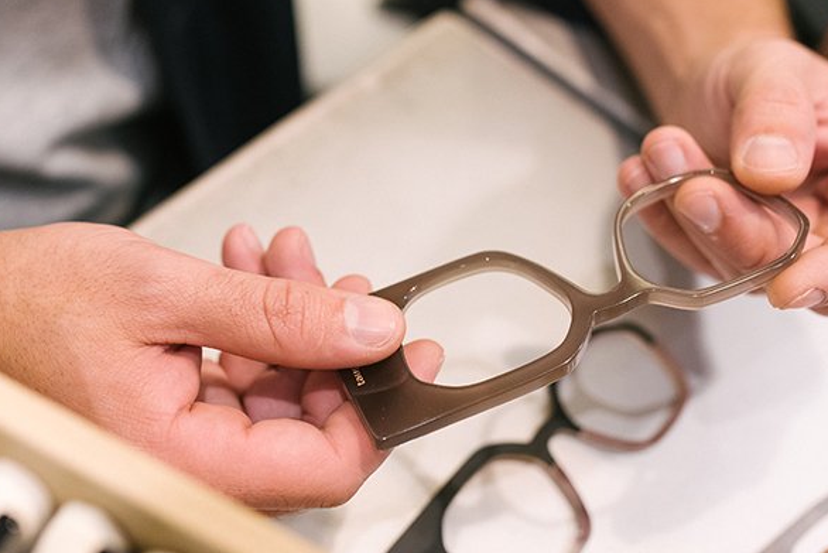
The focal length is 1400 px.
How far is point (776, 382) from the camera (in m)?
0.444
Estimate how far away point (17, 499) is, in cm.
29.5
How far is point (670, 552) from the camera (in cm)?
40.7
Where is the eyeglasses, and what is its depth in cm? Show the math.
Pixel: (587, 310)
Edge pixels: (358, 408), (786, 200)
Apparent size = √((786 − 358)² + (408 − 200)²) = 476 px
True size ≈ 13.2 cm
Distance = focal length × true size ÷ apparent size = 1400 × 13.2 ÷ 476 = 38.8 cm
